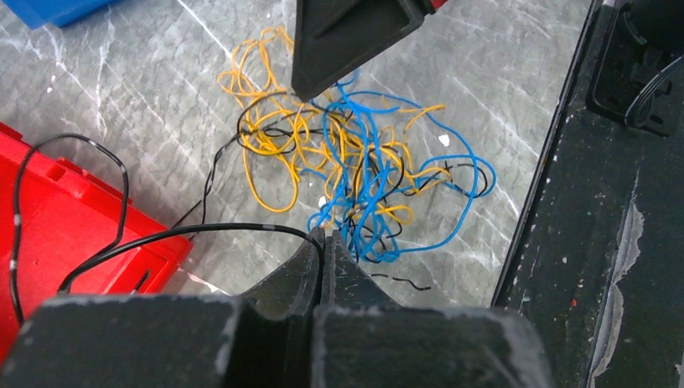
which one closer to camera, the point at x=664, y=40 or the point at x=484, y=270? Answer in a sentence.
Looking at the point at x=664, y=40 and the point at x=484, y=270, what sits nearer the lens is the point at x=484, y=270.
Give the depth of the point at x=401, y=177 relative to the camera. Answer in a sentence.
The distance from the camera to the point at x=401, y=177 comes out to 0.267 metres.
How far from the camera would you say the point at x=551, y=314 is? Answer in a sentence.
From the viewpoint of this photo, the point at x=551, y=314 is 0.241 metres away.
